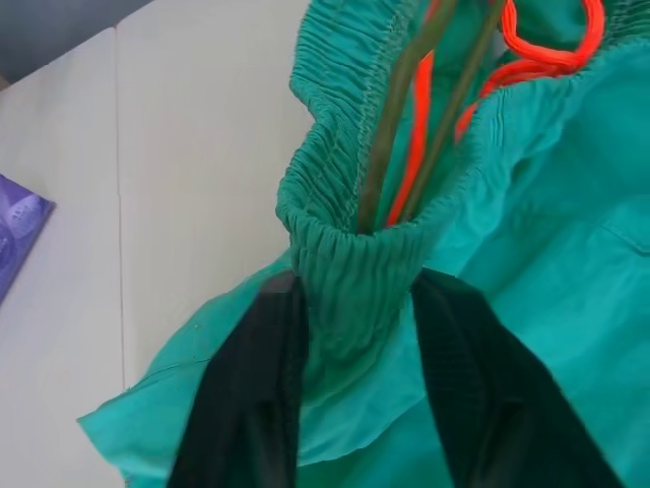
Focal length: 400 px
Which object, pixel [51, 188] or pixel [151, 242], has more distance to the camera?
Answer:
Pixel [51, 188].
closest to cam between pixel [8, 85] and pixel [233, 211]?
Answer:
Pixel [233, 211].
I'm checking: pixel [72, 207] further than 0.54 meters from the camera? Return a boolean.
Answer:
False
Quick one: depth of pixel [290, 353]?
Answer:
Approx. 0.07 meters.
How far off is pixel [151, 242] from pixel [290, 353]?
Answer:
Approx. 0.22 meters.
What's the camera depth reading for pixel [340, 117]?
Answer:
Approx. 0.11 meters.
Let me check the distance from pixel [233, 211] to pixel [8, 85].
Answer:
Approx. 0.45 meters.
